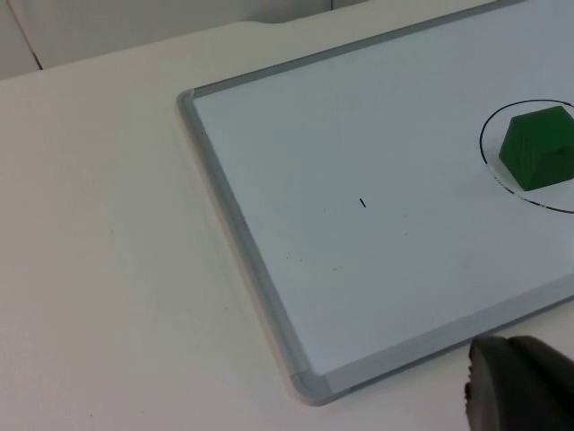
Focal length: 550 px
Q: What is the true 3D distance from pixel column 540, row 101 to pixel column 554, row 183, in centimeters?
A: 12.0 cm
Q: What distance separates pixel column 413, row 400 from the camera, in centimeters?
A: 38.5 cm
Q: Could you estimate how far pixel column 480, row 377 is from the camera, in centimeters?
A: 11.1 cm
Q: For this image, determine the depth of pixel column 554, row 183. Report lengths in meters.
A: 0.499 m
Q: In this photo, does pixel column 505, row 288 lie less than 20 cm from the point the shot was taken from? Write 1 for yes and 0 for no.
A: 0
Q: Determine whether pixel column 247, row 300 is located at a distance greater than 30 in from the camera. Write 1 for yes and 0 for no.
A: 0
